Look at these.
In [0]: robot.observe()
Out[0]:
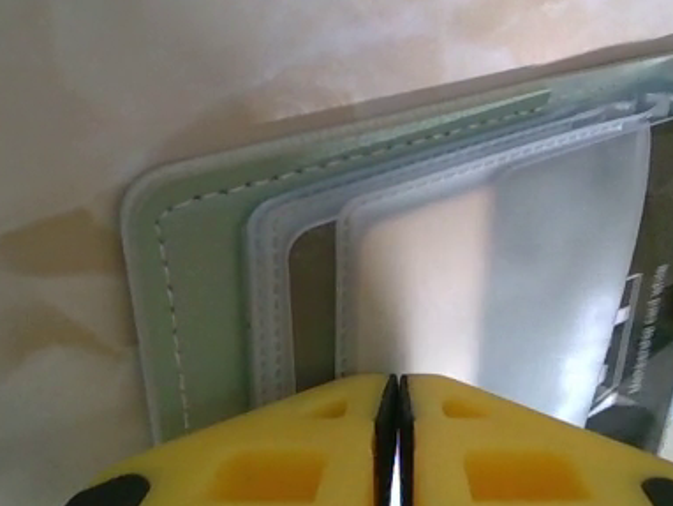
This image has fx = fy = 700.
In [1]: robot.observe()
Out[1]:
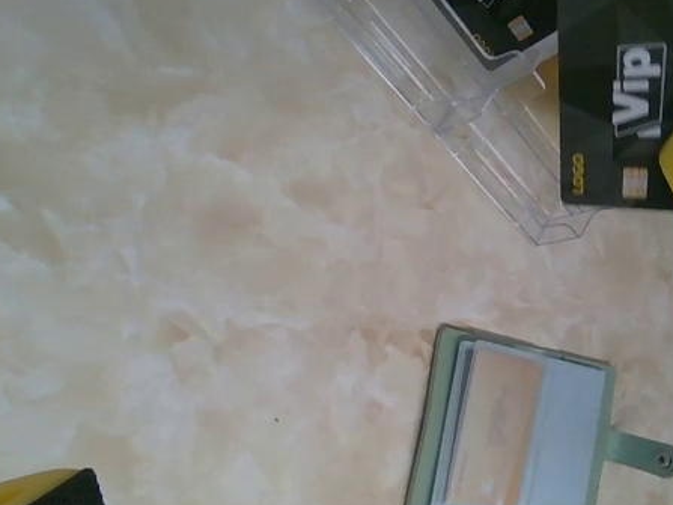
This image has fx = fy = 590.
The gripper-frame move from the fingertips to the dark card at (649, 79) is 3.4 in to the right, 1.9 in up and 5.5 in forward.
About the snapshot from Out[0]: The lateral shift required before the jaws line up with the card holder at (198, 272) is 0.8 in to the left.
